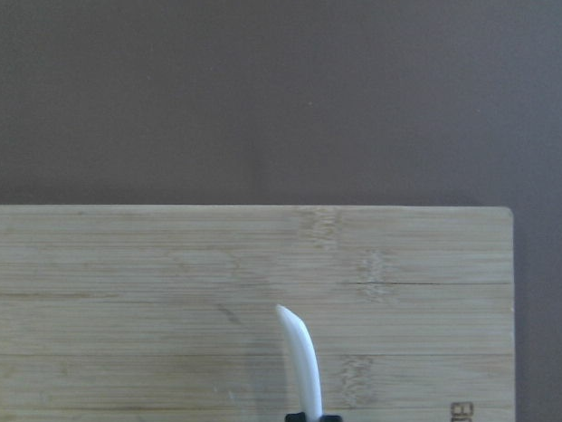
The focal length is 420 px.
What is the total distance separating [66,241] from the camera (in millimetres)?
183

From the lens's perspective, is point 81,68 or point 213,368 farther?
point 81,68

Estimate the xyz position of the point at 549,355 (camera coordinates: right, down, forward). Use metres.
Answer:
(0.128, 0.069, 0.198)

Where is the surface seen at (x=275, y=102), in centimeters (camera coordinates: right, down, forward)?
(-0.3, -5.2, 20.4)

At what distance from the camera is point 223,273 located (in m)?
0.185

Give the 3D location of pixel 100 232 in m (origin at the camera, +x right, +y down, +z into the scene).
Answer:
(-0.079, 0.009, 0.184)

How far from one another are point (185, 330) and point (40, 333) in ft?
0.204

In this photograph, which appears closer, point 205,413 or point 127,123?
point 205,413

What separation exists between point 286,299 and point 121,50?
5.60 inches

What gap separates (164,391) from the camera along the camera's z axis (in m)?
0.181

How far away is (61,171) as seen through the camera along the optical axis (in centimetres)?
19.9

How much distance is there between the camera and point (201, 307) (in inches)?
7.23

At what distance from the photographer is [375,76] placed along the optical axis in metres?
0.206

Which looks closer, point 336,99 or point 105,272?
point 105,272

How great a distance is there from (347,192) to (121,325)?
118mm

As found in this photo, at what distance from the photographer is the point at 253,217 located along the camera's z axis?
18.7cm

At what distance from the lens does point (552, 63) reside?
0.680ft

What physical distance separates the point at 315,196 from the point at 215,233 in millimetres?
51

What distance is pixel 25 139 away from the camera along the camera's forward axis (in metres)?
0.200

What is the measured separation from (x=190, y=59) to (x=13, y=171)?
9.9cm

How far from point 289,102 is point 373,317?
10.8 centimetres
